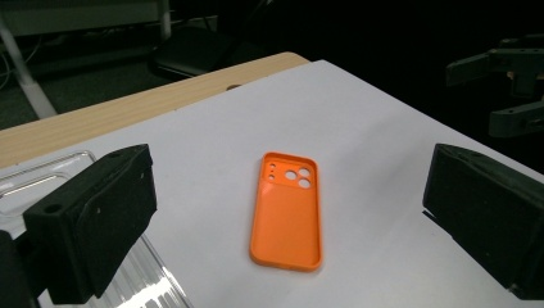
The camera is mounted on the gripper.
> How wide is the phone case located at (286, 211) where the fingers would close on it?
7.9 cm
> Where along the depth axis is the phone case located at (286, 211), counting from the camera?
32.8 cm
